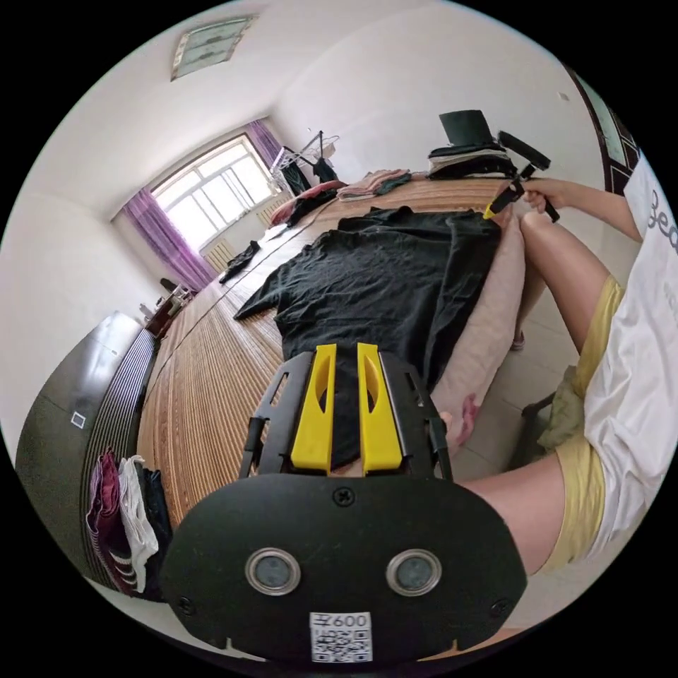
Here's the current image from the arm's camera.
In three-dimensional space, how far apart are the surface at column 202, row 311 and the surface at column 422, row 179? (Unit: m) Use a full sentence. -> The straight-line distance between the surface at column 202, row 311 and the surface at column 422, row 179 is 1.872 m.
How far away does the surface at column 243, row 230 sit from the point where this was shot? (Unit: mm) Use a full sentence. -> Seen from the camera, the surface at column 243, row 230 lies at a depth of 4390 mm.
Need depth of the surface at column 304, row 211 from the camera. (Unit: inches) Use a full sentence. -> The surface at column 304, row 211 sits 61.7 in from the camera.
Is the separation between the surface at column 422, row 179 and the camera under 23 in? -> no
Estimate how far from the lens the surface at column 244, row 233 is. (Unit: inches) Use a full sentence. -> From the lens, the surface at column 244, row 233 is about 174.4 in away.
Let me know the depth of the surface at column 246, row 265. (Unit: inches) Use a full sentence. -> Relative to the camera, the surface at column 246, row 265 sits at a depth of 57.4 in.
